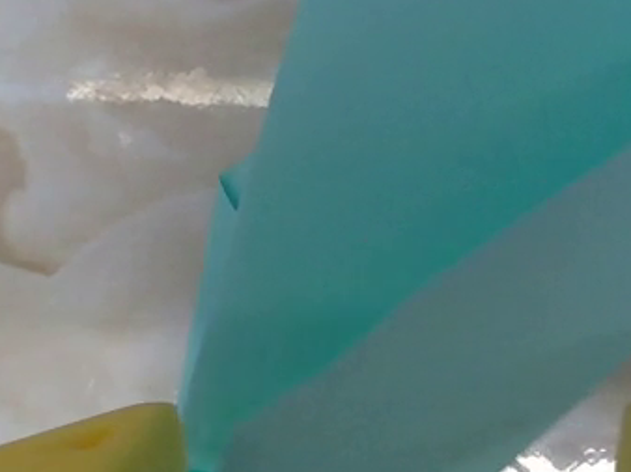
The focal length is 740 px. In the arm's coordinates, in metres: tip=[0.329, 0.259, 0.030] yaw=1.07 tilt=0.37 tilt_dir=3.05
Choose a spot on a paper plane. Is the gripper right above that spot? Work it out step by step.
Paper plane: at (546, 116)
Where the gripper would land: (419, 382)
Error right in the image ≈ 0.018 m
Error up in the image ≈ 0.040 m
Image right, in the arm's axes = (cos(yaw), sin(yaw)) = (cos(1.07), sin(1.07)) = (0.480, 0.877)
Image up, in the arm's axes = (-sin(yaw), cos(yaw)) = (-0.877, 0.480)
Move = error right · image right + error up · image up = 0.018 · (0.480, 0.877) + 0.040 · (-0.877, 0.480) = (-0.026, 0.035) m
Target = tip + move = (0.329, 0.259) + (-0.026, 0.035) = (0.303, 0.294) m
Distance to move = √((-0.026)² + 0.035²) = 0.044 m
Lined up (within 0.02 m)? 0.044 ≥ 0.02, so no
